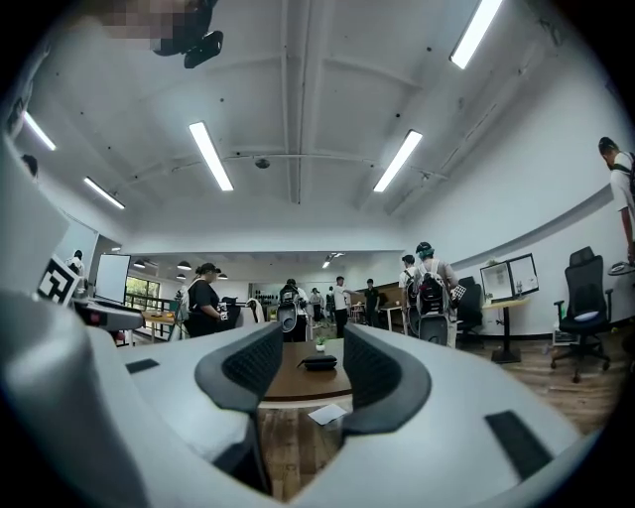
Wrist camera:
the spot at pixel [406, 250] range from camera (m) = 3.58
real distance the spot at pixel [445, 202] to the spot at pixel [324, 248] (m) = 2.73
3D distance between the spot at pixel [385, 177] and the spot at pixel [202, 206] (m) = 4.18
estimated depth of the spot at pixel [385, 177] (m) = 2.10
